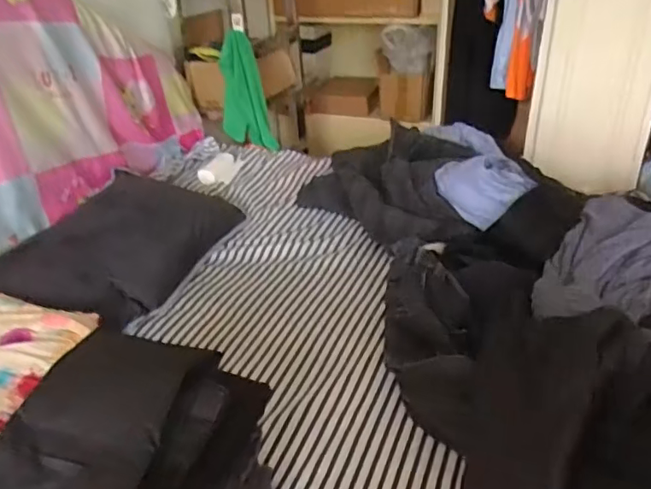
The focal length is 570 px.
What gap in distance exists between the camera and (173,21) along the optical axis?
5.798 feet

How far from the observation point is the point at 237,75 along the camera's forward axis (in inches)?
67.87

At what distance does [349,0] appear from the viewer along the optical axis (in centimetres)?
219.8

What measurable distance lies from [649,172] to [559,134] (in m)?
0.389

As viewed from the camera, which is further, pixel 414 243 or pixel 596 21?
pixel 596 21

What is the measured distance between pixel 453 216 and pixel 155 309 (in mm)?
656

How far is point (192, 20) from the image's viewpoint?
1.849 m

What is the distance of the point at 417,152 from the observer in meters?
1.378

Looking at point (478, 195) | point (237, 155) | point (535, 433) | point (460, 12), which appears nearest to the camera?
point (535, 433)

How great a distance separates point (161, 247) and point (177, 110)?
0.663m

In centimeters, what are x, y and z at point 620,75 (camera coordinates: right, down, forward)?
(95.3, -54.5, 182.7)

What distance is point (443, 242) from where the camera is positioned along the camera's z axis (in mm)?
1236

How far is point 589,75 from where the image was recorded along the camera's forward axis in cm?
186.9

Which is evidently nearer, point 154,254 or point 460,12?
point 154,254

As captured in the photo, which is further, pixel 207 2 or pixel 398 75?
pixel 398 75

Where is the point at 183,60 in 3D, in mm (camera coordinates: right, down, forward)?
(-461, -596, 1832)

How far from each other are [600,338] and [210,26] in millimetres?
1667

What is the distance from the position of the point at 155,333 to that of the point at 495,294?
656 millimetres

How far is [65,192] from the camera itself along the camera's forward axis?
4.634 ft

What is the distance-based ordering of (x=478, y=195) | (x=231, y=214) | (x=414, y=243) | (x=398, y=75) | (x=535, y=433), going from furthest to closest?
(x=398, y=75)
(x=231, y=214)
(x=414, y=243)
(x=478, y=195)
(x=535, y=433)

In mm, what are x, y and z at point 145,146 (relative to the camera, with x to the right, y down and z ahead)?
(-509, -277, 1602)

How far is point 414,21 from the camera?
2.191 m

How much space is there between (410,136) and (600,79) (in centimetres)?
88.8
